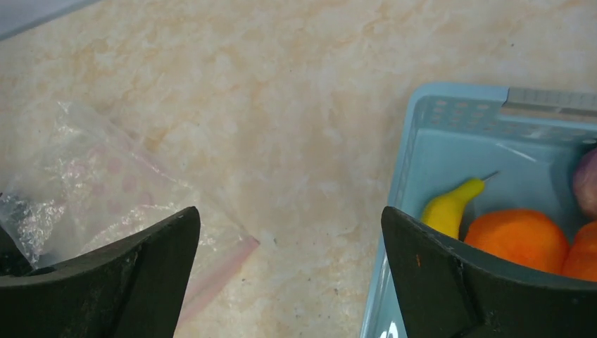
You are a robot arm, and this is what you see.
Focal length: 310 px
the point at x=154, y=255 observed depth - 0.099 m.
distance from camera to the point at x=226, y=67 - 0.392 m.
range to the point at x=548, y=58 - 0.281 m.
